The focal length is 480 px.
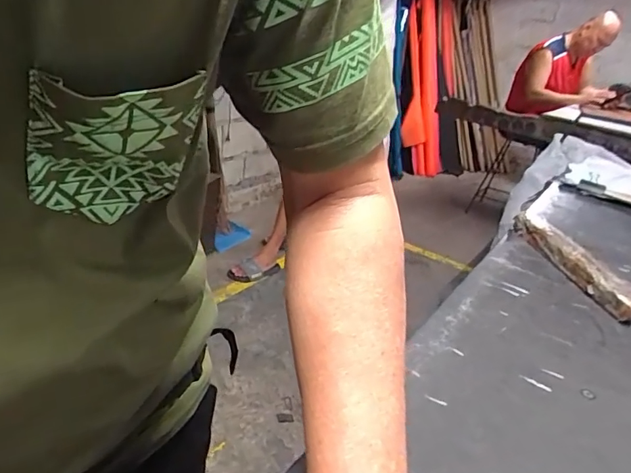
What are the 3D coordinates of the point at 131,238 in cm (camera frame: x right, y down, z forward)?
(-11.5, 0.1, 28.8)

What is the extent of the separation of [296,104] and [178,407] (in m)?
0.301

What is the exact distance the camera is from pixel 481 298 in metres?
0.619

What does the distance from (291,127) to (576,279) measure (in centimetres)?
57.8

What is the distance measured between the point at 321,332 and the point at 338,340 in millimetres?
11

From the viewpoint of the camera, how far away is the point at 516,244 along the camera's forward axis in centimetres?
80.8

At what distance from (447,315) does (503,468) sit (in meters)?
0.199

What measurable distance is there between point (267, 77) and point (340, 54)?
4.2 centimetres

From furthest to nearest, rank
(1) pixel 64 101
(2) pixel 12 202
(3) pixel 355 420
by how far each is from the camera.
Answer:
(3) pixel 355 420, (2) pixel 12 202, (1) pixel 64 101

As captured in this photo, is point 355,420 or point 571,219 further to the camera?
point 571,219

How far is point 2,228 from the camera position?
0.749 feet

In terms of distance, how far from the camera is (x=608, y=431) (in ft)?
1.465

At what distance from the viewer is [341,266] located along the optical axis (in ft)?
0.971

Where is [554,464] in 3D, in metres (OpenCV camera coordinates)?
(0.190, 0.183, 0.399)

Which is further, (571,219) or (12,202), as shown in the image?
(571,219)

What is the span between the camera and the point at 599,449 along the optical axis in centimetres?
42.4

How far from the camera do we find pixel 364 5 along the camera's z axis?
0.268m

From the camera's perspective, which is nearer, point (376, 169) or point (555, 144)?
point (376, 169)

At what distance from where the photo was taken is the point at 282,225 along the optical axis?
2374 millimetres

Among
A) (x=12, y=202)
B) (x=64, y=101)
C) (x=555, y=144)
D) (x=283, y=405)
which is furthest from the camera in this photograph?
(x=555, y=144)

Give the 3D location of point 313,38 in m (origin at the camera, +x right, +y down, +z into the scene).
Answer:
(-0.001, -0.105, 0.254)

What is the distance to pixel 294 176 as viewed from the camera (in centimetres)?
31.6

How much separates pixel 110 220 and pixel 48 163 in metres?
0.050
